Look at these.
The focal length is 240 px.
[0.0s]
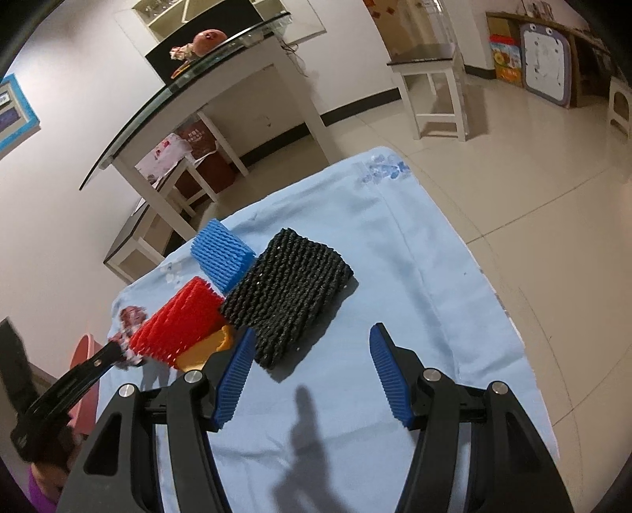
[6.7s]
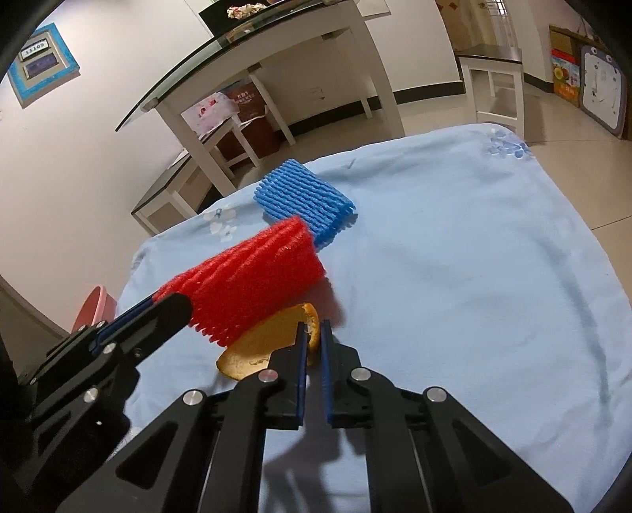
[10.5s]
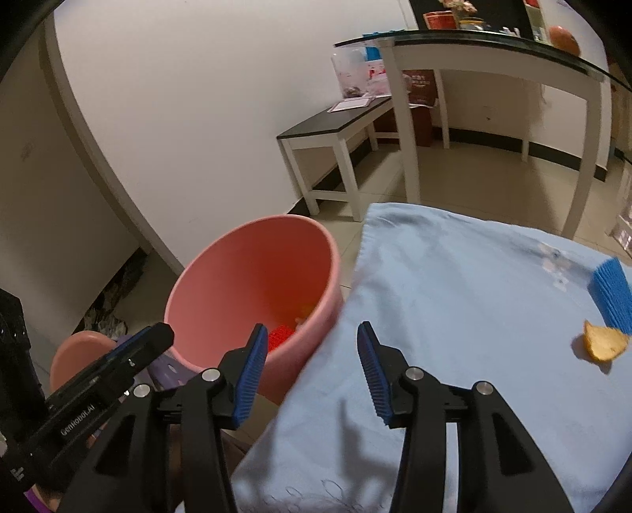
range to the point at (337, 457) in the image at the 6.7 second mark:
0.1 m
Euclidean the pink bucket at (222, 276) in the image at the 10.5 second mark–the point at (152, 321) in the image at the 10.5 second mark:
1.1 m
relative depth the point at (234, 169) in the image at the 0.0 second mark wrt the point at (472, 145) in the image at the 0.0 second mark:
0.9 m
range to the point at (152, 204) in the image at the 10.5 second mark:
0.6 m
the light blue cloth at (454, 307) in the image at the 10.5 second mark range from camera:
0.2 m
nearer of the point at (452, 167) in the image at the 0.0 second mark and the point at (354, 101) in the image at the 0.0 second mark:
The point at (452, 167) in the image at the 0.0 second mark
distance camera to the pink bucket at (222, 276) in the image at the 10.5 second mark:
0.3 m
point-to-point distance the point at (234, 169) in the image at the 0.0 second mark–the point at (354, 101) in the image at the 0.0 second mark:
1.1 m
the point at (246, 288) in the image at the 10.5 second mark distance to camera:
0.4 m
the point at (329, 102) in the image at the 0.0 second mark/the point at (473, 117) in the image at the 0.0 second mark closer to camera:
The point at (473, 117) in the image at the 0.0 second mark
